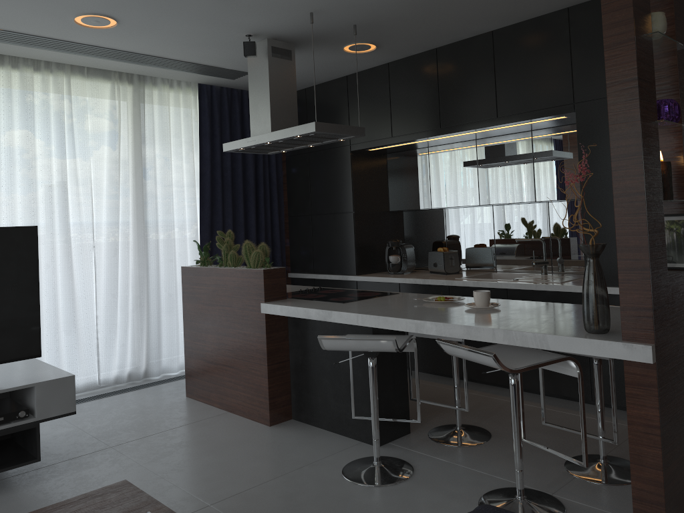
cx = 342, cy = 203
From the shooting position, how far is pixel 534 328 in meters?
2.40

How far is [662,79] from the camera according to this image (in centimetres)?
242

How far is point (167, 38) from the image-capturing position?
4.05m

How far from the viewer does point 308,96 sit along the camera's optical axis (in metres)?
5.66

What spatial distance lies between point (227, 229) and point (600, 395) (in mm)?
3597

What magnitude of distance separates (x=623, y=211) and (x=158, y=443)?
2814 mm

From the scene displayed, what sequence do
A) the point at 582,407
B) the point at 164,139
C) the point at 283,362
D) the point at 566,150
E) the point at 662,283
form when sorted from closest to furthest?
the point at 662,283 → the point at 582,407 → the point at 283,362 → the point at 566,150 → the point at 164,139

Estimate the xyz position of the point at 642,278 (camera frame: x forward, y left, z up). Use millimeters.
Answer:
(2050, -1046, -261)

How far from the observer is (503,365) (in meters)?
2.24

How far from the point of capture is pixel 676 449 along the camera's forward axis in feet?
6.92

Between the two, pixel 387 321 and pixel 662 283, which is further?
pixel 387 321

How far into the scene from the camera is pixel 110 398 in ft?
14.5

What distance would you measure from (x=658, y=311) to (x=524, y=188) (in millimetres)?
2562

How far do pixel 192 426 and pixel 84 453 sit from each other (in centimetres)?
63

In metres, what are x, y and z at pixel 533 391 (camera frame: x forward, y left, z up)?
(4.05, -1.31, -1.28)

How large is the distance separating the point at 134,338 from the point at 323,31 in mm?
2918

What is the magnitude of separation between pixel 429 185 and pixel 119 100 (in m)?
2.72

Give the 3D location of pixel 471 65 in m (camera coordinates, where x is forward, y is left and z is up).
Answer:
(4.33, -0.95, 1.02)

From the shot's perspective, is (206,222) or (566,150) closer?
(566,150)

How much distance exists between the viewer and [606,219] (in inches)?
143

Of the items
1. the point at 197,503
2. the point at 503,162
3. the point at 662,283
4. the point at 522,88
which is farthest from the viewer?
the point at 503,162

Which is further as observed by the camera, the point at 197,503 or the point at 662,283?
the point at 197,503

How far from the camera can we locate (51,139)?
4.51 metres
